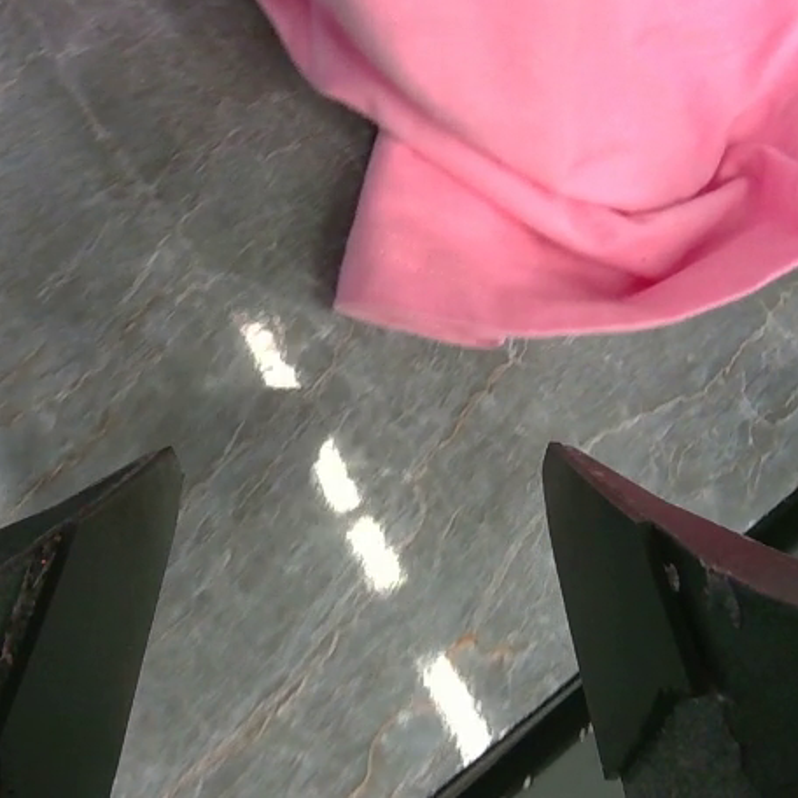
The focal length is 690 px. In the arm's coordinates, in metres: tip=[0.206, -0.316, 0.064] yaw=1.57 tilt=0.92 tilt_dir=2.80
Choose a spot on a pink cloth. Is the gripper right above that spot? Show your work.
Pink cloth: at (623, 140)
Spot straight below the gripper: (289, 440)
Offset right in the picture ≈ 0.097 m
Offset up in the picture ≈ 0.089 m
Picture right, in the arm's axes = (cos(yaw), sin(yaw)) = (cos(1.57), sin(1.57)) = (0.001, 1.000)
Picture up, in the arm's axes = (-sin(yaw), cos(yaw)) = (-1.000, 0.001)
Move = offset right * picture right + offset up * picture up = 0.097 * (0.001, 1.000) + 0.089 * (-1.000, 0.001) = (-0.089, 0.097) m
Goal = tip + move = (0.206, -0.316) + (-0.089, 0.097) = (0.117, -0.219) m
Length of the move = sqrt((-0.089)^2 + 0.097^2) = 0.132 m
Lined up (within 0.02 m)? 0.132 >= 0.02, so no
